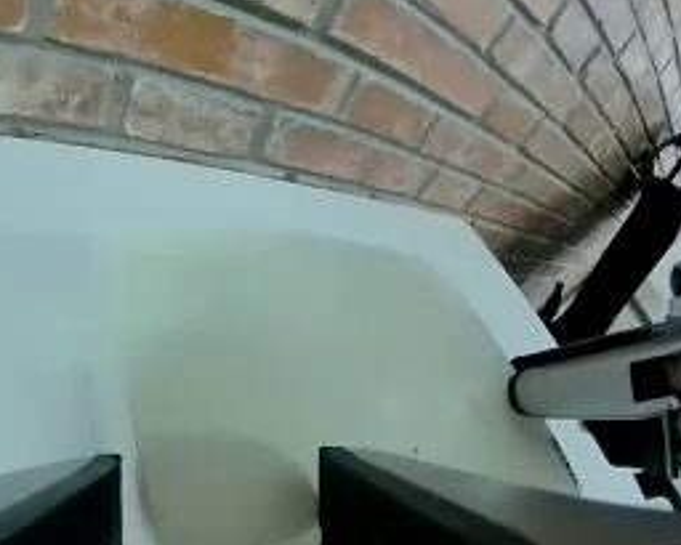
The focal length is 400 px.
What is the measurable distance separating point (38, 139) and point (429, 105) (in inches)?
13.96

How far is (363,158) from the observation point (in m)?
0.410

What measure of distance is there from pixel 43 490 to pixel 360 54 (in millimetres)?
343

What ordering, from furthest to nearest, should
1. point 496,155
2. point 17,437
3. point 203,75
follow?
point 496,155, point 203,75, point 17,437

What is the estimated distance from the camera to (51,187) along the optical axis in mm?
208

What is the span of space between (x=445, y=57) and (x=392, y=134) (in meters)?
0.089

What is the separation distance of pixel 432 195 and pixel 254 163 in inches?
10.55

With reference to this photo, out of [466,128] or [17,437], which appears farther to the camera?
[466,128]

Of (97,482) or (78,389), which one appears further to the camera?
(78,389)

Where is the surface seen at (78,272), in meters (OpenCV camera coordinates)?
(-0.142, 0.000, 0.188)

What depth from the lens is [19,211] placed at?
184 millimetres

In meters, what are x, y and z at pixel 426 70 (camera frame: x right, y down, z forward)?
(0.086, -0.183, 0.358)

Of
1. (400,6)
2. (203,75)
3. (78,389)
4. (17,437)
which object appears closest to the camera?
(17,437)

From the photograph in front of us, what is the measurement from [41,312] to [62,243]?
0.161 ft

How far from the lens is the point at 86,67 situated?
0.675 feet

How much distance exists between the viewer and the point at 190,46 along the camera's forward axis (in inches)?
9.23

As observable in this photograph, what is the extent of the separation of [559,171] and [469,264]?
302 millimetres

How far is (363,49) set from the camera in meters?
0.307

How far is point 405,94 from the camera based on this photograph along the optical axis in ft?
1.210

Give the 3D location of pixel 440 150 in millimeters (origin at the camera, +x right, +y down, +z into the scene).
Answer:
(117, -138, 462)

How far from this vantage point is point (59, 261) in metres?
0.185

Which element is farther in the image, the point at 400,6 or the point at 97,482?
the point at 400,6

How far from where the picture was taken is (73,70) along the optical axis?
202 mm
